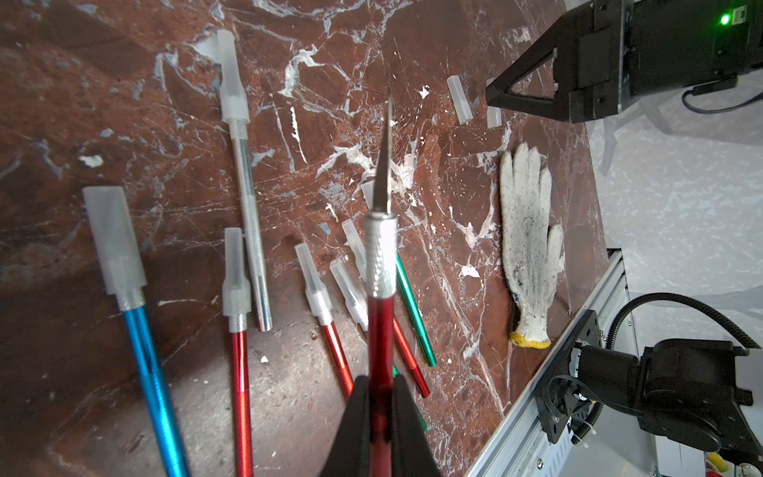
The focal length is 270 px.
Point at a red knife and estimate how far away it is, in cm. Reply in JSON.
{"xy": [381, 330], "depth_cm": 7.5}
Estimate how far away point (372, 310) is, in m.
0.073
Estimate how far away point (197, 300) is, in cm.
13.0
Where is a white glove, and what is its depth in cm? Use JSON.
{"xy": [529, 232], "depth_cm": 31.6}
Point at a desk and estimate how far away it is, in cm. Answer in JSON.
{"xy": [123, 103], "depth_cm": 11.8}
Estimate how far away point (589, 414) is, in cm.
39.2
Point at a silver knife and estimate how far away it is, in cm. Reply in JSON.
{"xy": [251, 232], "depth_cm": 13.9}
